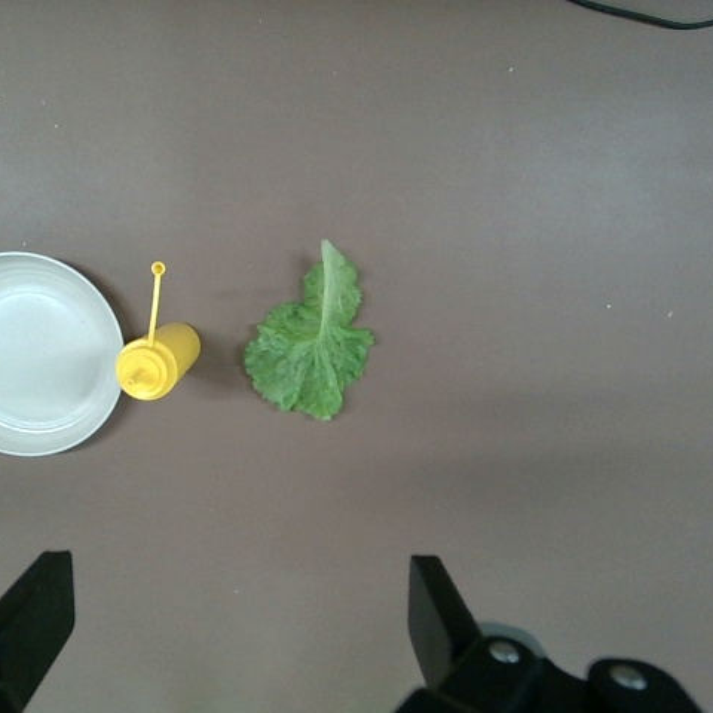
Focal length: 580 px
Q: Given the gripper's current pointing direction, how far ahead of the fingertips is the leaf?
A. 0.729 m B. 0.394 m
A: B.
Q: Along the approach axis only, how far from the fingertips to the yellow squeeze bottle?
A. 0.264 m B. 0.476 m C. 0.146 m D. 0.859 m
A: A.
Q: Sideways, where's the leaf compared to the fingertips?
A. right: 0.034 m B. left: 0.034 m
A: A.
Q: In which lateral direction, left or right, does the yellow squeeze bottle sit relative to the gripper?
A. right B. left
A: B.
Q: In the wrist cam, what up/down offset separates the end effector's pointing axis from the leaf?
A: up: 0.017 m
